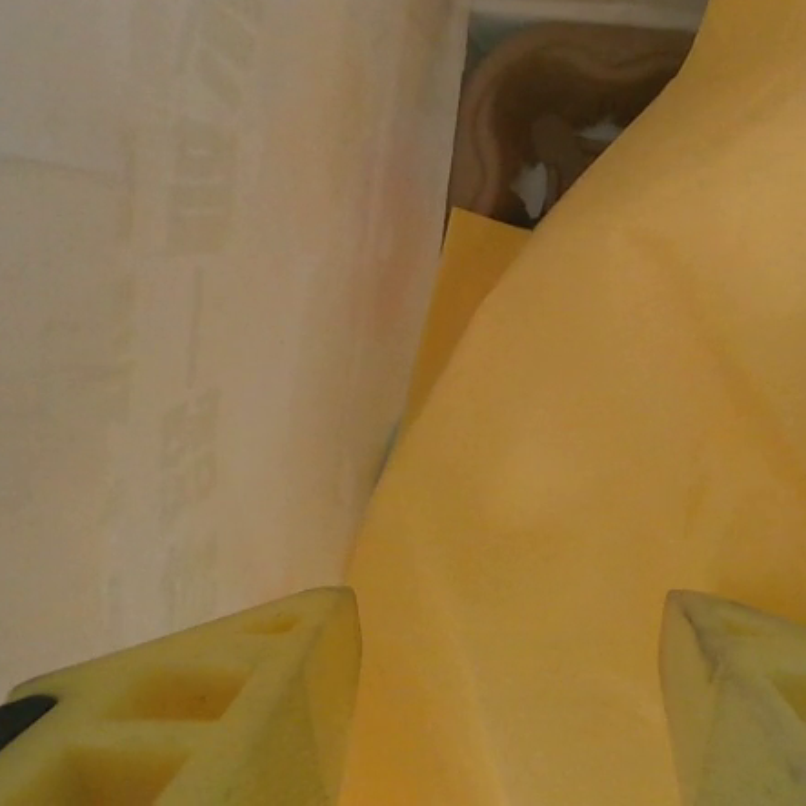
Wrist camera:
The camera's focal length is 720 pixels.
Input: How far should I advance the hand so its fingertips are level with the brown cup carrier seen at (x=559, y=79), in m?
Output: 0.199 meters
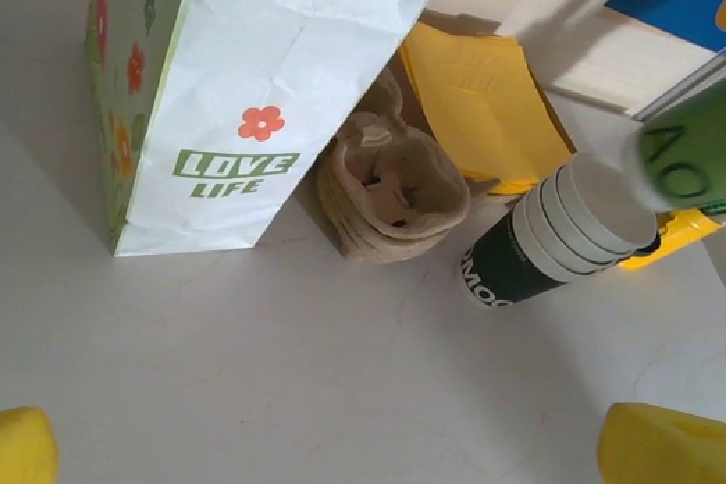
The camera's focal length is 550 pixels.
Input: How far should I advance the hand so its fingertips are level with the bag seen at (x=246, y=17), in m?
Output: 0.178 meters
